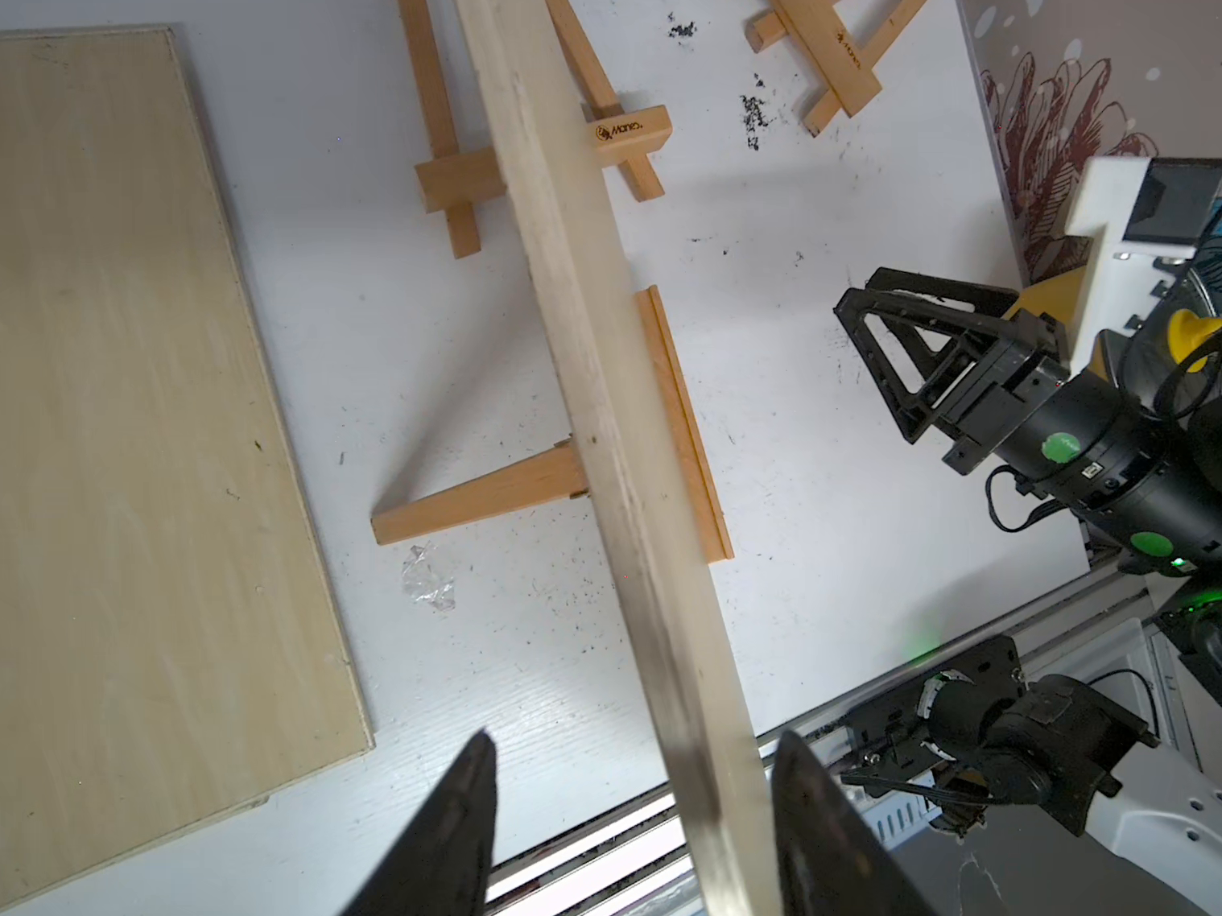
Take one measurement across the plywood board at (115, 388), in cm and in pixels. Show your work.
True size ≈ 45.6 cm
Edges: (115, 33), (115, 856)
Size in the image = 856 - 33 = 823 px
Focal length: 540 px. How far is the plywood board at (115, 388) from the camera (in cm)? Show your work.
Depth = focal length * true size / size in the image = 540 * 45.6 / 823 = 29.9 cm
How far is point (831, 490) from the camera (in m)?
0.487
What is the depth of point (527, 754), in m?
0.393
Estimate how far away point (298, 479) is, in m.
0.355
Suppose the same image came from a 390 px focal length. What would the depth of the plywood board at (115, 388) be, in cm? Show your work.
Depth = focal length * true size / size in the image = 390 * 45.6 / 823 = 21.6 cm
